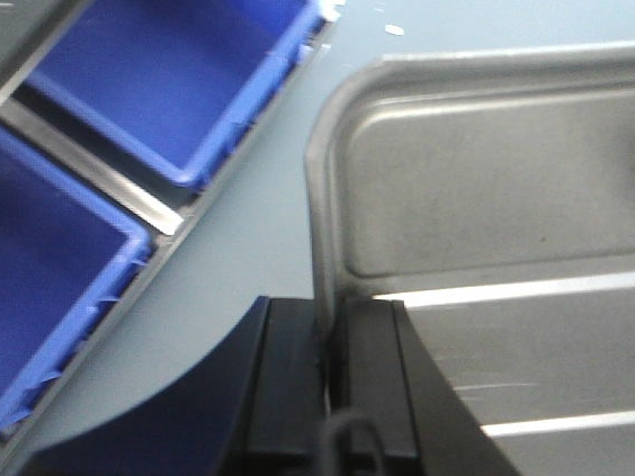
Which one's further back, point column 383, row 422 or point column 500, row 266? point column 500, row 266
Which is closer to where the photo was taken from, point column 525, row 110 or point column 179, row 38? point column 525, row 110
distance from camera to point column 627, row 297? I need it in meters. 0.166 meters
